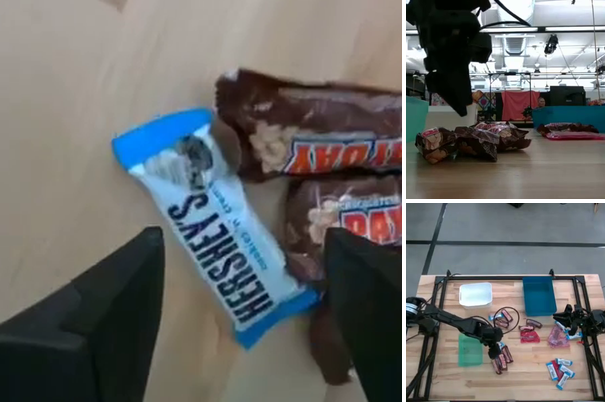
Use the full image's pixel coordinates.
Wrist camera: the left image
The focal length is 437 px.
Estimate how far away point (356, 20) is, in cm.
17.3
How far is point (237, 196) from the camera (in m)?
0.143
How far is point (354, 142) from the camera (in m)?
0.148
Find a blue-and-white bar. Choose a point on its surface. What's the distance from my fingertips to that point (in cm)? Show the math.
Where the fingertips would meet: at (247, 245), depth ~ 11.0 cm
Blue-and-white bar: at (223, 240), depth ~ 14.3 cm
Forward = object depth - fingertip depth = 14.3 - 11.0 = 3.3 cm
Right of the fingertips ~ -0.5 cm
Down from the fingertips ~ 0.4 cm
Straight-line distance = sqrt(forward**2 + right**2 + down**2) = sqrt(3.3**2 + (-0.5)**2 + 0.4**2) = 3.4 cm
